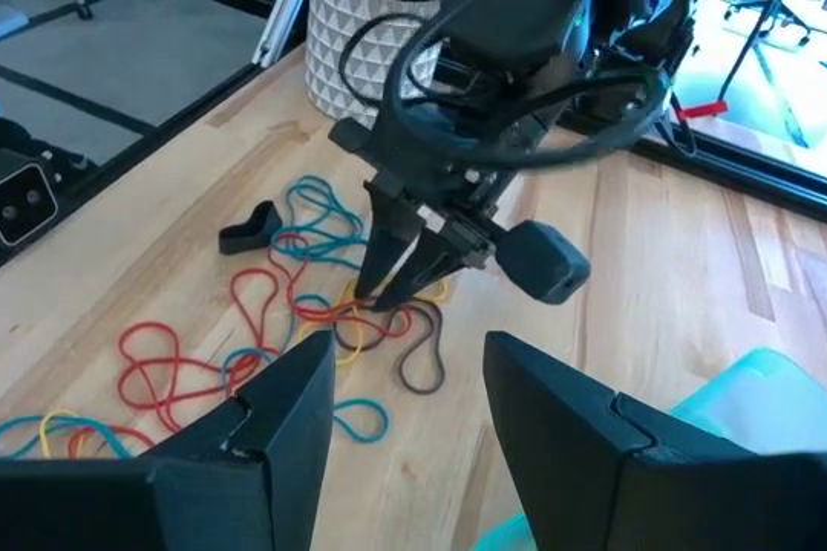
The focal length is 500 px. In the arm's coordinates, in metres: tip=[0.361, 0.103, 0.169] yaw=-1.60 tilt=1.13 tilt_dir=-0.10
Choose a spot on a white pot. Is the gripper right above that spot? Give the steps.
White pot: pixel (368, 55)
Going straight down, the gripper lands: below the image
Gap right in the image ≈ -0.004 m
Gap up in the image ≈ 0.381 m
Image right, in the arm's axes = (cos(yaw), sin(yaw)) = (cos(-1.60), sin(-1.60)) = (-0.029, -1.000)
Image up, in the arm's axes = (-sin(yaw), cos(yaw)) = (1.000, -0.029)
Move = gap right × image right + gap up × image up = -0.004 × (-0.029, -1.000) + 0.381 × (1.000, -0.029) = (0.381, -0.007) m
Target = tip + move = (0.361, 0.103) + (0.381, -0.007) = (0.742, 0.096) m
Length of the move = √(0.381² + (-0.007)²) = 0.381 m
Lined up (within 0.02 m)? 0.381 ≥ 0.02, so no
